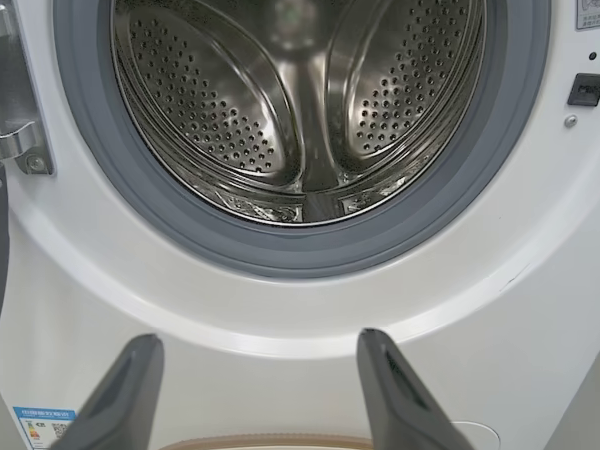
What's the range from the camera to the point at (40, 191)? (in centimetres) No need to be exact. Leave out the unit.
36

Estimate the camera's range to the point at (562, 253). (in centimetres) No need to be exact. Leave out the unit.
39

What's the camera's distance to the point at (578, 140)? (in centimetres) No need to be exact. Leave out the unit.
36

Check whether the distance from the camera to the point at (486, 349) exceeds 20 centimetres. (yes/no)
Yes.

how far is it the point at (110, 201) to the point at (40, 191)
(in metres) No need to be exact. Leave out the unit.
0.05

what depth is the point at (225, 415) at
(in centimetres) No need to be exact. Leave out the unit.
48

